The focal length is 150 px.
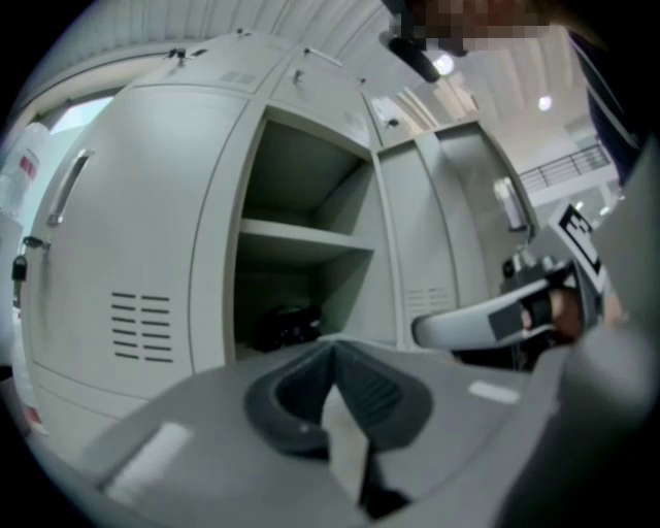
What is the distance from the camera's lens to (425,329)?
0.101 metres

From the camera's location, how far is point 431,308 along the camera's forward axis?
0.751 feet

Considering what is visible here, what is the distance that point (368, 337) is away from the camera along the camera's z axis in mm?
321

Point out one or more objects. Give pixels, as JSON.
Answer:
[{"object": "umbrella", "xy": [286, 323]}]

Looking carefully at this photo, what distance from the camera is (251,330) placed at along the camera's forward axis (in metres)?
0.455

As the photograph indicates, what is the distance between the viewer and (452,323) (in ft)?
0.289

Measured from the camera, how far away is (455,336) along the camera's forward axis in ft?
0.276
